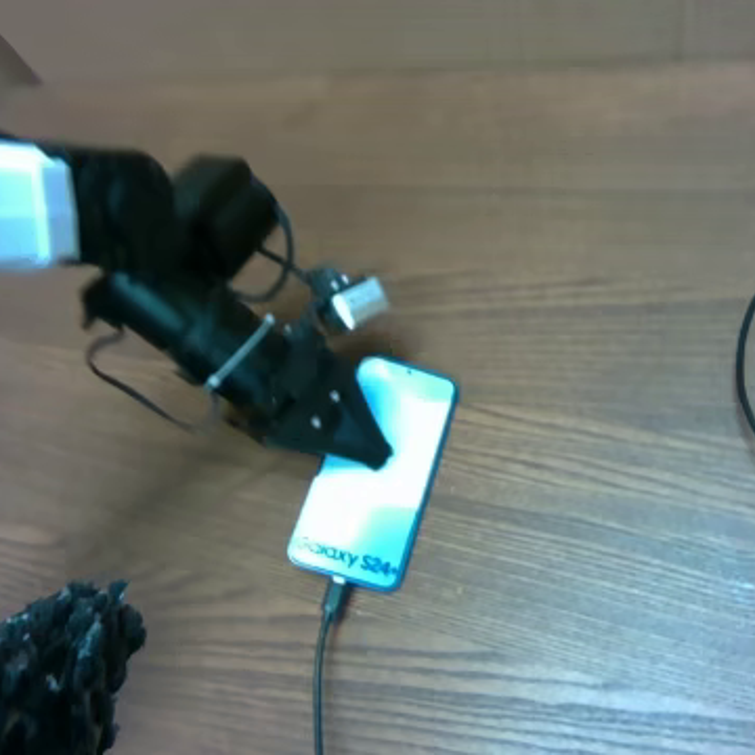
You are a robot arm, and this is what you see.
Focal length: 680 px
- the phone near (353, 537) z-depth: 45.8 cm
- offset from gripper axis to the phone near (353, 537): 7.5 cm left; 21.9 cm down
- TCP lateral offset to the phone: 7.5 cm left
